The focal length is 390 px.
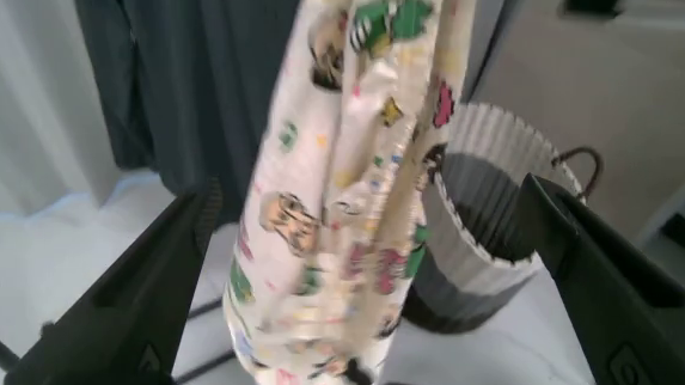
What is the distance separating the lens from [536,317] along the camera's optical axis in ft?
3.527

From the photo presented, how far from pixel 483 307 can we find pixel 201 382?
63.1cm

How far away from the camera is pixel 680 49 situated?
3.661ft

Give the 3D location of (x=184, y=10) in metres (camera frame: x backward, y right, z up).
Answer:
(-0.480, -0.195, 0.226)

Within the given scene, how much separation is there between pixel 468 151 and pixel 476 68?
2.423 feet

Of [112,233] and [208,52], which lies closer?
[208,52]

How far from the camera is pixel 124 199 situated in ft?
3.954

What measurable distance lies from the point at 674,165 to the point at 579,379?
0.725m

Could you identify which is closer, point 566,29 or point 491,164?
point 491,164

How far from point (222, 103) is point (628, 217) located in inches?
54.52

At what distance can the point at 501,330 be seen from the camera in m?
1.029

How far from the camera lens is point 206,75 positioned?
532 millimetres

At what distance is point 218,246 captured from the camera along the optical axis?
1.115 metres

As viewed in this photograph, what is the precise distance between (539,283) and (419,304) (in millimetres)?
478

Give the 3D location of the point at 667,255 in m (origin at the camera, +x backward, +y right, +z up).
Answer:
(-1.318, 1.101, -0.213)

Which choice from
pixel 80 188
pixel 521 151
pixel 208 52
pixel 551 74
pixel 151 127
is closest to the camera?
pixel 208 52

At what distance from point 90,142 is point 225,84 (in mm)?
814

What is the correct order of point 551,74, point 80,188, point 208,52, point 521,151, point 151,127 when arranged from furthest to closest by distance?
point 551,74, point 80,188, point 521,151, point 151,127, point 208,52

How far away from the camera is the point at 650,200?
49.38 inches

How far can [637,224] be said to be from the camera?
1.296 metres

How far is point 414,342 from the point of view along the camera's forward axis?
38.28 inches

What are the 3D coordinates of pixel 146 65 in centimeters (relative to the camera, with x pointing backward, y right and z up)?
(-56.1, -28.4, 18.5)

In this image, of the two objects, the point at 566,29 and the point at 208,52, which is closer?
the point at 208,52
